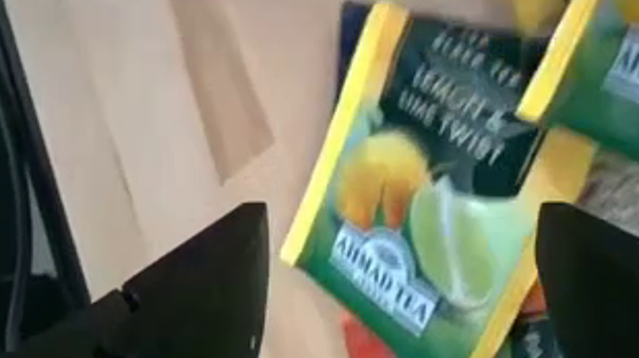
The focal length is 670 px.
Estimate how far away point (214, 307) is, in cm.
7.5
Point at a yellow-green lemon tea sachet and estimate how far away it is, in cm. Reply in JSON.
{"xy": [437, 174], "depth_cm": 15.7}
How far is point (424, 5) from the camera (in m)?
0.17
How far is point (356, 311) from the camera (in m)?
0.17
